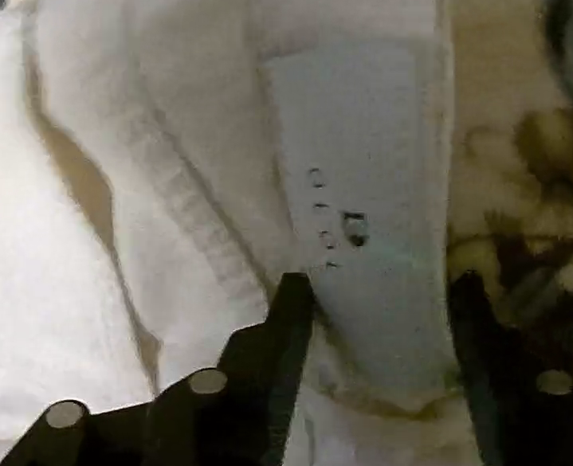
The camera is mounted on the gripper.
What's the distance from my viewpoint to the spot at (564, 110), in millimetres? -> 112 millimetres
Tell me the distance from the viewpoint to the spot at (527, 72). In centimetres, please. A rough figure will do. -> 11 centimetres
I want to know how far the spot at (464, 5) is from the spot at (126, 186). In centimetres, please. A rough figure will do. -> 12 centimetres
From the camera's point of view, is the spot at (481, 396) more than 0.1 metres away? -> no
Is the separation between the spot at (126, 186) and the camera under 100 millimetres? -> no
